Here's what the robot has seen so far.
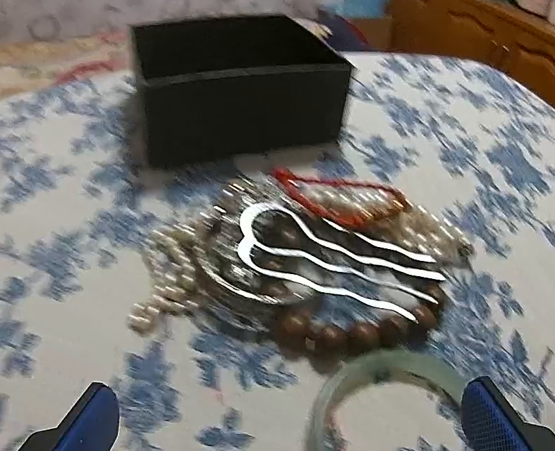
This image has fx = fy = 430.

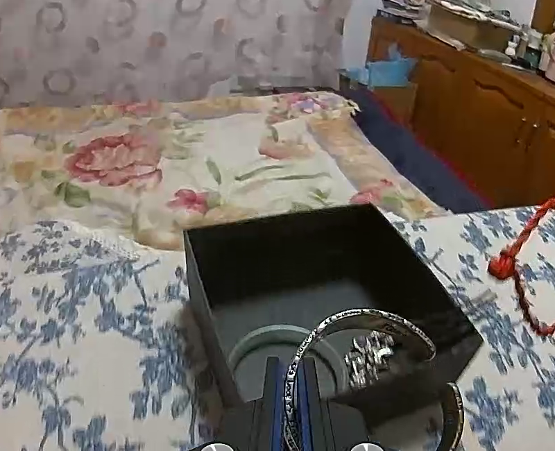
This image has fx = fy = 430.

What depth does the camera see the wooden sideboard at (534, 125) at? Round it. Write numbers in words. One hundred twenty-nine centimetres.
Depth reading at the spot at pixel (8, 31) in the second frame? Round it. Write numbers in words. One hundred forty-nine centimetres.
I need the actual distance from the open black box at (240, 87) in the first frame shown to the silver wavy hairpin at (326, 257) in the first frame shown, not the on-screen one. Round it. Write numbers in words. Eleven centimetres.
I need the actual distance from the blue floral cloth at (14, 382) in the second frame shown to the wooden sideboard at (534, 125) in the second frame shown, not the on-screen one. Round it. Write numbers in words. One hundred fifty-eight centimetres.
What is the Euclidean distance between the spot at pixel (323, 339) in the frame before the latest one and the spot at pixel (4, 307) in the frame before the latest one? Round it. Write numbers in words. Fifteen centimetres.
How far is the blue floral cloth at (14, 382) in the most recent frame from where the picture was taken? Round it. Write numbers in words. Twenty-one centimetres.
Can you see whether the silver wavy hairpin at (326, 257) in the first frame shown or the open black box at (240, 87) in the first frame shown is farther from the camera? The open black box.
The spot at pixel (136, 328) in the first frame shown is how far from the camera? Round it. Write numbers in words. Seventeen centimetres.
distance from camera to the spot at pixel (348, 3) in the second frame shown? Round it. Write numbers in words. One hundred ninety-five centimetres.
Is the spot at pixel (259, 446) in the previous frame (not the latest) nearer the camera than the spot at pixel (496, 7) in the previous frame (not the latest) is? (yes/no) Yes.
